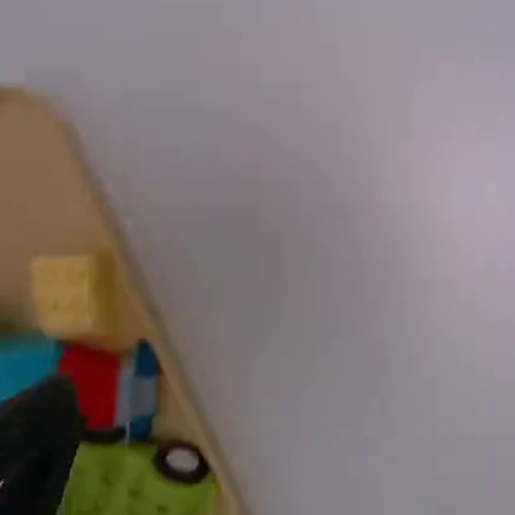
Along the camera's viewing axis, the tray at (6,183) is 0.261 metres out.
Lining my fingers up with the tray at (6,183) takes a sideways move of 0.167 metres to the left.
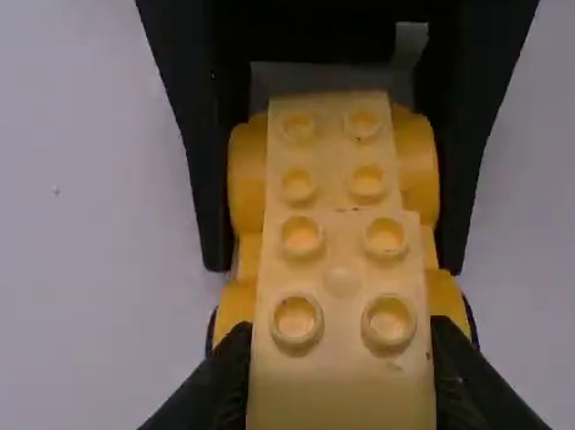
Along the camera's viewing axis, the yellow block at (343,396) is 0.084 metres out.
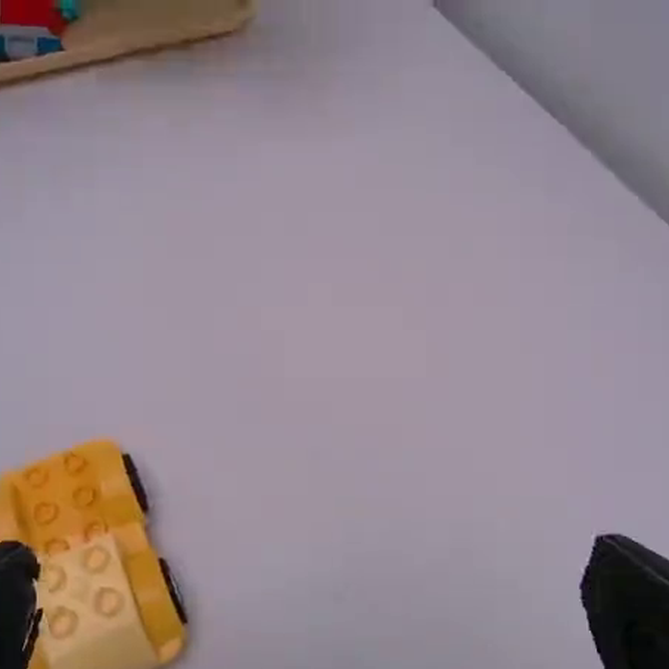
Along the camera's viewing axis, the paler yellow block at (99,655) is 0.196 metres out.
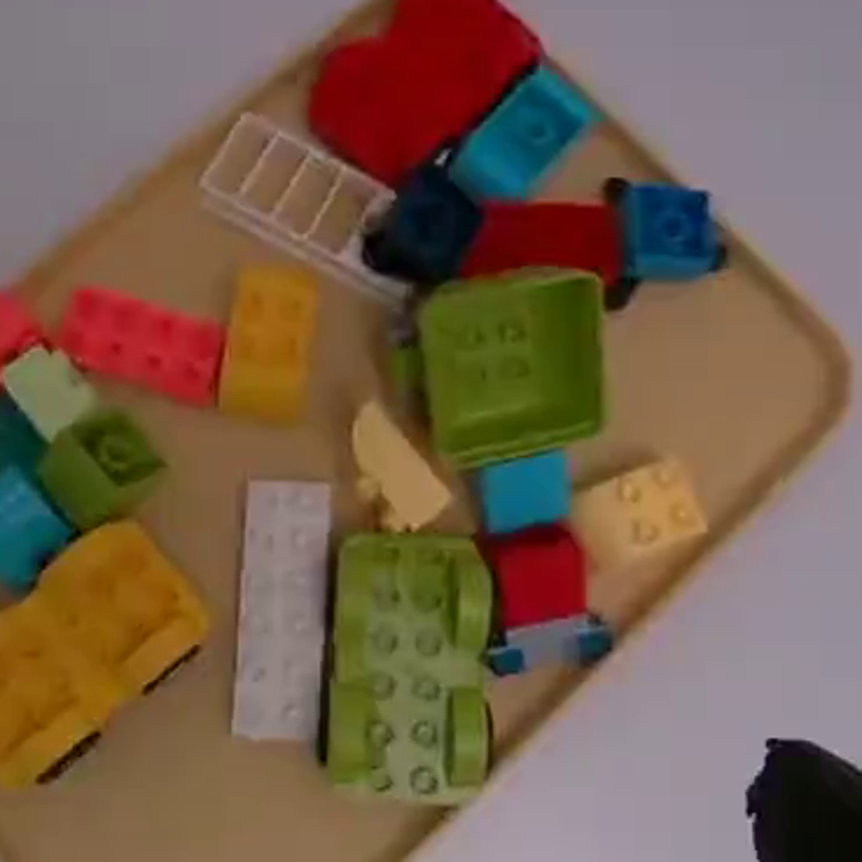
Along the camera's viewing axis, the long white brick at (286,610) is 0.344 metres out.
